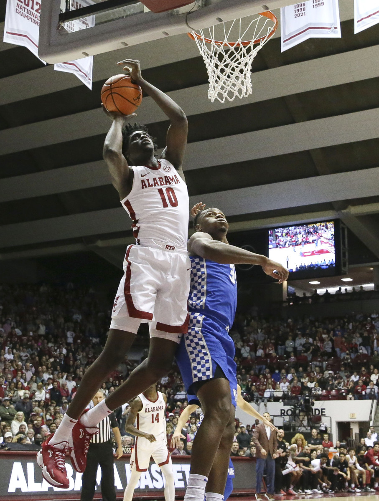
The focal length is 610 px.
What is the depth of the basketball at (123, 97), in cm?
429.3
